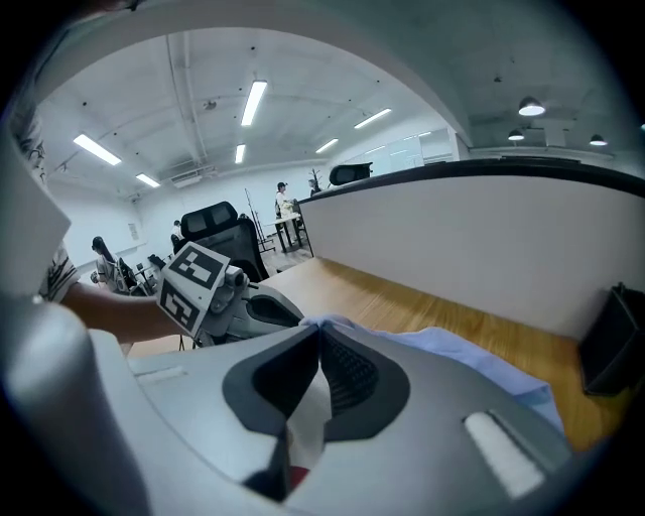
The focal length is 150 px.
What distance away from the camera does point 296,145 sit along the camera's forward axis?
16.285ft

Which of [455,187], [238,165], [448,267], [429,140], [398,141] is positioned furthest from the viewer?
[238,165]

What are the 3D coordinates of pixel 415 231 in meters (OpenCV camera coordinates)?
(0.184, -0.041, 0.272)

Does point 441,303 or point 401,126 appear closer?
point 441,303

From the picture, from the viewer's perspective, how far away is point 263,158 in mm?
4700

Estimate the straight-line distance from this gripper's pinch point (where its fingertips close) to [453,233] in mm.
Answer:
267

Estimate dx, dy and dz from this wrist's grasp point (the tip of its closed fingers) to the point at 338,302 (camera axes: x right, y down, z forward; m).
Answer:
(0.044, 0.067, 0.242)

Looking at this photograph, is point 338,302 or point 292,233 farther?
point 292,233

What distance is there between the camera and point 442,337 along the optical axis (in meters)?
0.186

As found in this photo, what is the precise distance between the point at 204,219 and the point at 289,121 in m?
4.368

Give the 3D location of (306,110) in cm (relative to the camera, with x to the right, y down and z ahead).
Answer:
(-40.9, -373.1, 313.5)

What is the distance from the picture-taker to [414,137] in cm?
336.5

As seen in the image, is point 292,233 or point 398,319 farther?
point 292,233

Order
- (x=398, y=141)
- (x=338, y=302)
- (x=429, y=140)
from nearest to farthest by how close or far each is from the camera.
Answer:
(x=338, y=302)
(x=429, y=140)
(x=398, y=141)

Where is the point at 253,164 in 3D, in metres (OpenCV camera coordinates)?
(-2.400, -3.046, 4.622)

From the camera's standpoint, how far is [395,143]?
3.863m

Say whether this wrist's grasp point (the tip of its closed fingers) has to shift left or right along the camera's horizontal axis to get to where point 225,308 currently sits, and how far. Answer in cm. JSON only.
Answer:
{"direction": "left", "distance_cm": 11.2}

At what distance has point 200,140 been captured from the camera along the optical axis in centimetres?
277.3

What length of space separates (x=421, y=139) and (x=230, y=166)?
6063 mm

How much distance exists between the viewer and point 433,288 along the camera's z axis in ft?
0.908

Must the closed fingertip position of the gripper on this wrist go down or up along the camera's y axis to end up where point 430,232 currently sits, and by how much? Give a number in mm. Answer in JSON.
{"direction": "up", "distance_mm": 90}

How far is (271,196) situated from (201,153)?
2.629 meters

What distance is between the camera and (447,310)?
0.766ft

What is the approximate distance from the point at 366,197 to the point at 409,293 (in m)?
0.245

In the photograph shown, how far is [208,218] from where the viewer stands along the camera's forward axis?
82.7cm

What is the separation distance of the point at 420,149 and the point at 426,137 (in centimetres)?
40.8

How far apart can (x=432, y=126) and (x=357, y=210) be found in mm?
5007
